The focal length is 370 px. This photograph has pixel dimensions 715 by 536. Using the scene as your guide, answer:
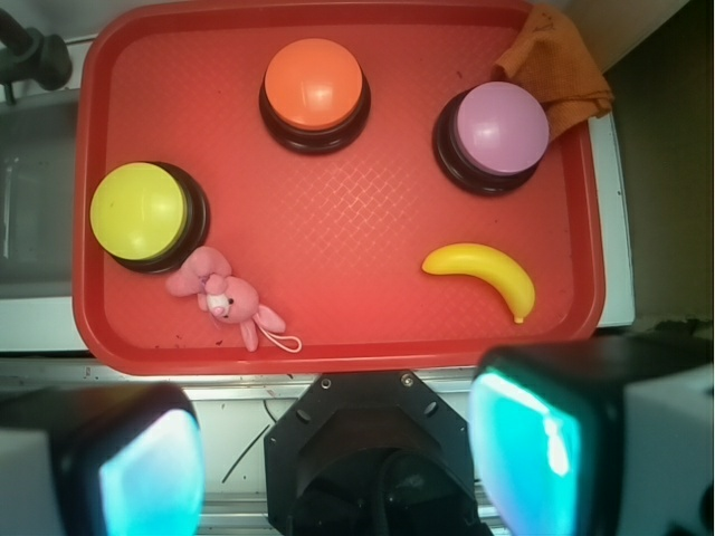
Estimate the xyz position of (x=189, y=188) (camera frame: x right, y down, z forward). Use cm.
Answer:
(-11.2, -6.4, 27.2)

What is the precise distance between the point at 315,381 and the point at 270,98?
0.674ft

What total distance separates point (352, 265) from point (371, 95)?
5.52 inches

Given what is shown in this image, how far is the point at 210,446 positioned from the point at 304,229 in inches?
7.22

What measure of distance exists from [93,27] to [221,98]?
0.141 meters

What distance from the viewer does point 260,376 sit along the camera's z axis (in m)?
0.282

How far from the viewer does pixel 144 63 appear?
11.57 inches

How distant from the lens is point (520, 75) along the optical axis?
268mm

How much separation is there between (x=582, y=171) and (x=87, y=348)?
1.387ft

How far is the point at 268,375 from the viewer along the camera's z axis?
28.2cm

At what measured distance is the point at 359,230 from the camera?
0.952 feet

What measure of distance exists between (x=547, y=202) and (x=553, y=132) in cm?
5.5

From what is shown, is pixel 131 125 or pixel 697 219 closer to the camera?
pixel 697 219

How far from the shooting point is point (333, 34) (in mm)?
300

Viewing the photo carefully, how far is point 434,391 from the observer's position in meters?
0.283

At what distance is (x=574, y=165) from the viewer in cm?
29.0

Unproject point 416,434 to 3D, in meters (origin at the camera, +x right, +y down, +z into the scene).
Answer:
(0.050, 0.106, 0.238)

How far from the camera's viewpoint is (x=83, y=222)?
269mm

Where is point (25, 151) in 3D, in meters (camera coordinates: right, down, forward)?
(-0.287, -0.111, 0.309)
